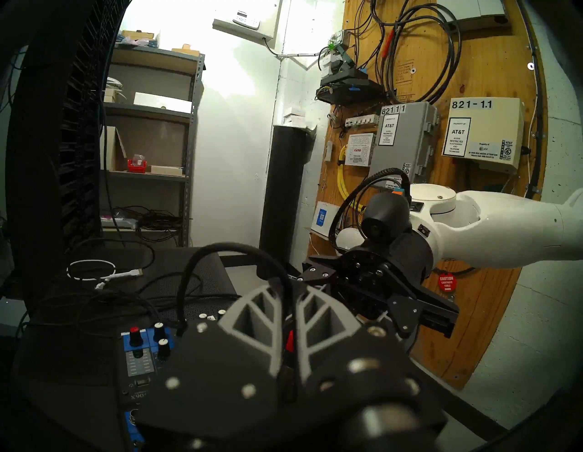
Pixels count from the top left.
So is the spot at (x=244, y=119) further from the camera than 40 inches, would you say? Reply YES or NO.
YES
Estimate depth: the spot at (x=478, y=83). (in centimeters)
67.7
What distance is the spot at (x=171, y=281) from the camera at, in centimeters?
40.1
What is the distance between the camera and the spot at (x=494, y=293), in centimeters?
68.1
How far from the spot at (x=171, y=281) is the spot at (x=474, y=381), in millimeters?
1154
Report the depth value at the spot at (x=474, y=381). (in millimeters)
705
